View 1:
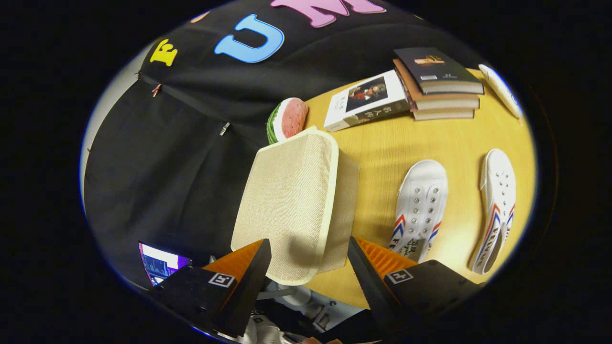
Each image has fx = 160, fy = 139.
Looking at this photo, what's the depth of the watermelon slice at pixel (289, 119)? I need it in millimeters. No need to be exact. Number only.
532
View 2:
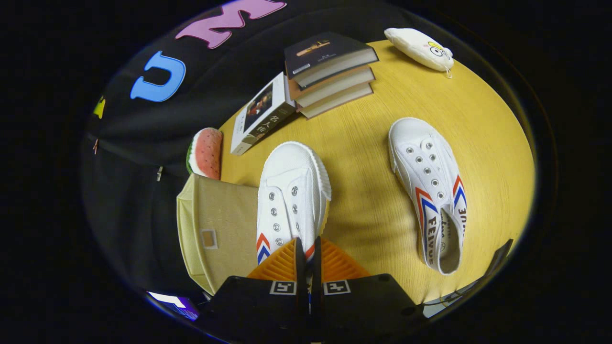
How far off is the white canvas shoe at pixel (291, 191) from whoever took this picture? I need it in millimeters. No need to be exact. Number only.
153
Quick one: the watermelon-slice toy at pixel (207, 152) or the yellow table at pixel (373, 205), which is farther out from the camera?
watermelon-slice toy
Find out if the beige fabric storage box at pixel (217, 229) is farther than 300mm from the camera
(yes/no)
No.
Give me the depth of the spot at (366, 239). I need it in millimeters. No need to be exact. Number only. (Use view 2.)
216
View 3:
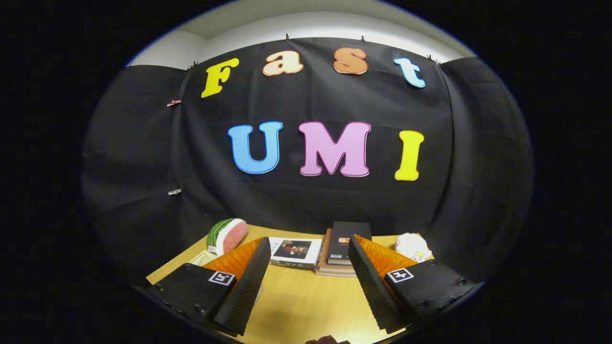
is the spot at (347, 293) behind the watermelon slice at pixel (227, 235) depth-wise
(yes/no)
No.
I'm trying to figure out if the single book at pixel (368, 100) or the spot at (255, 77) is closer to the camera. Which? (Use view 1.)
single book at pixel (368, 100)
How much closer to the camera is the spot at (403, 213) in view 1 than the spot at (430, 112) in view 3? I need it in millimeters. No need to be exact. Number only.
403
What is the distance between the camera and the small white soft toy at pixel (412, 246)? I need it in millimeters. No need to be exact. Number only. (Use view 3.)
452
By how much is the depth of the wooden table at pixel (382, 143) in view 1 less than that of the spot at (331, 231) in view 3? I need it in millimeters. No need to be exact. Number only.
325
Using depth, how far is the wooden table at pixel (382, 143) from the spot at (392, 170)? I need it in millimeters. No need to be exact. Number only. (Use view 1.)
90
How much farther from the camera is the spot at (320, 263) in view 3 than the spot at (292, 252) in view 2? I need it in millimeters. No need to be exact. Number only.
358
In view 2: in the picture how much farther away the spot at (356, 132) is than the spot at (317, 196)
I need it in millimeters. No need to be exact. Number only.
130
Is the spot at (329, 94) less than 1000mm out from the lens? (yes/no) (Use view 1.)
Yes.
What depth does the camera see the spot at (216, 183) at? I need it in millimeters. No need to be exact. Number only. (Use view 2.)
263
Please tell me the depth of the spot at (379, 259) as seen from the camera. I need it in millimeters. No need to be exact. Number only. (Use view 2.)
193
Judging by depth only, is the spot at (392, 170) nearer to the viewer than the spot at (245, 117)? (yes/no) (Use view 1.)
Yes.
